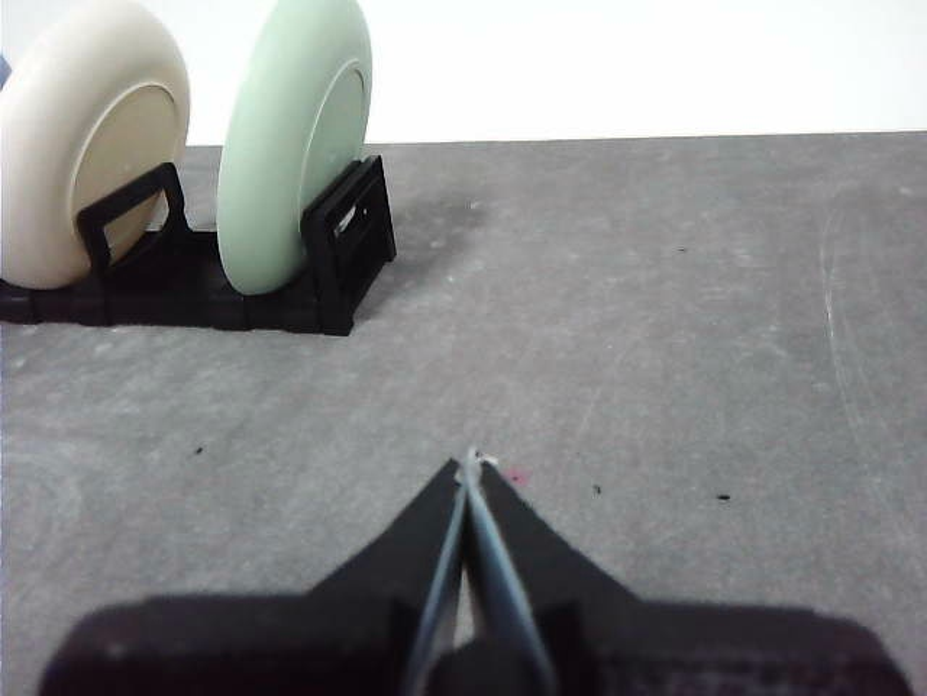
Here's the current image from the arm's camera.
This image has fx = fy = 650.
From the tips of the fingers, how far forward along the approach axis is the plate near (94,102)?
That'd be 0.279m.
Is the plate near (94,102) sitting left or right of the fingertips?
My answer: left.
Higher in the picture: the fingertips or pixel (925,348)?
Pixel (925,348) is higher in the picture.
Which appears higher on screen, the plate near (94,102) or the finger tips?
The plate near (94,102) is higher in the shot.
